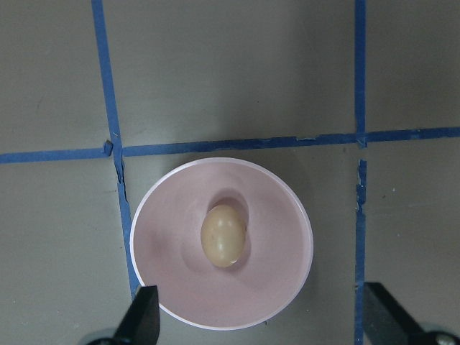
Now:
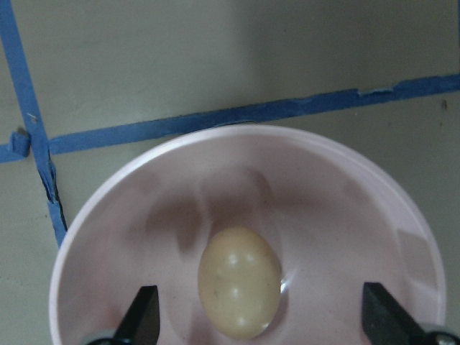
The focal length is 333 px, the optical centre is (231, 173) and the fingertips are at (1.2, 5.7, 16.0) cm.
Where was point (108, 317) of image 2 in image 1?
[154, 250]
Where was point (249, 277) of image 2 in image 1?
[228, 233]
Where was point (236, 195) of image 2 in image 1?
[224, 189]
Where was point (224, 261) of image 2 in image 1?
[216, 224]
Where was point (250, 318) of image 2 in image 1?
[227, 256]
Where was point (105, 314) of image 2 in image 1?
[153, 249]
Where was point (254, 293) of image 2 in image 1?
[230, 242]
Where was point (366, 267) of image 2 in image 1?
[288, 236]
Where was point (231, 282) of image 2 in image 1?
[218, 235]
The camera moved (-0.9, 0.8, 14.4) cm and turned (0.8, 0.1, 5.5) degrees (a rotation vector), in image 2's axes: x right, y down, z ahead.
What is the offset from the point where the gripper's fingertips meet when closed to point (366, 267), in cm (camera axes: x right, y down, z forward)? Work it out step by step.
In image 1: (288, 236)
Lens distortion: small
With the camera's turn undone = (288, 236) rotated by (-0.8, -0.1, -5.5) degrees = (294, 235)
Disparity in x = 294 − 366 = -72 px
Pixels from centre = 294 − 231 = 63 px
Depth = (focal length × move right − pixels from centre × move ahead) / disparity = (333 × (-0.9) − 63 × 14.4) / (-72) = (-299.7 − 907.2) / (-72) = -1206.9 / (-72) = 16.8 cm
Right of the camera = (x − centre x) × depth / focal length = (366 − 231) × 16.8 / 333 = 6.8 cm
Down from the camera = (y − centre y) × depth / focal length = (267 − 173) × 16.8 / 333 = 4.7 cm
Offset = (right, down, depth) − fingertips = (6.8, 4.7, 16.8) − (1.2, 5.7, 16.0) = (5.6, -1.0, 0.8) cm
If I closed now, would that point be between the fingertips? no
